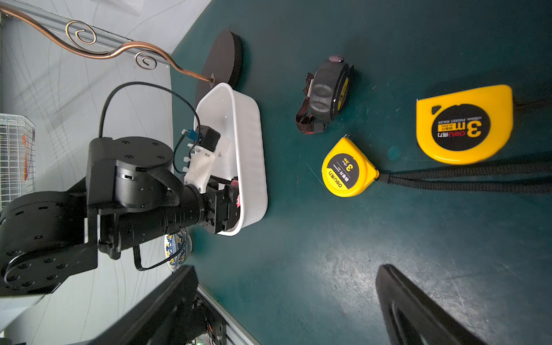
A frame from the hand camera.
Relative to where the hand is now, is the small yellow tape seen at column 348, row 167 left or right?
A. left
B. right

B

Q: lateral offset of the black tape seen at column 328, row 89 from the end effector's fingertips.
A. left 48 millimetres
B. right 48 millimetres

B

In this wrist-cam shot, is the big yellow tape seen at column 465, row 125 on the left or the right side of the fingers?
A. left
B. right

B

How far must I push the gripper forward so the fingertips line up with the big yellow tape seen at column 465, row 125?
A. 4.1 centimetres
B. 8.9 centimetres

B

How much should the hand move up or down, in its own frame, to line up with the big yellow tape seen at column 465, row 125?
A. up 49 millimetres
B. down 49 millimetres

A

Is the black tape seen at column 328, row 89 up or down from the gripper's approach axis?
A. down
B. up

B

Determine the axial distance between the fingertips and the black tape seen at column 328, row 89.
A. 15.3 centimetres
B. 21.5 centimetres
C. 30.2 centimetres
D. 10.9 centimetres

A

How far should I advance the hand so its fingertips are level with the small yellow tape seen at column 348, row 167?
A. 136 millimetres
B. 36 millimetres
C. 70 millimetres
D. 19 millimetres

A

